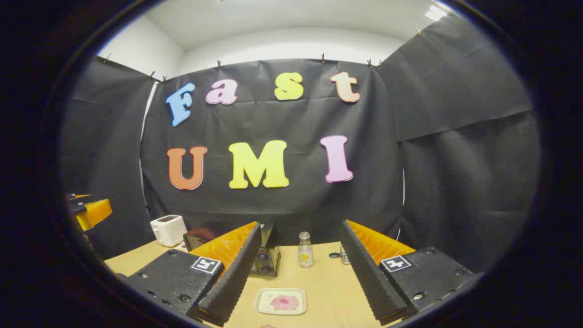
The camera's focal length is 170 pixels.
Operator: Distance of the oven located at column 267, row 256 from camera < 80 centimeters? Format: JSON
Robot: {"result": true}
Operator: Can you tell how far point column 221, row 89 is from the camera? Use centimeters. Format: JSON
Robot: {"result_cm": 95.8}
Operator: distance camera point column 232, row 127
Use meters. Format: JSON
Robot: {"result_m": 0.949}
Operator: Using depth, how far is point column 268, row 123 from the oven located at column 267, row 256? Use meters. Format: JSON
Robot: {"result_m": 0.802}
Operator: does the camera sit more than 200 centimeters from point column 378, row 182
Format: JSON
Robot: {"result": false}
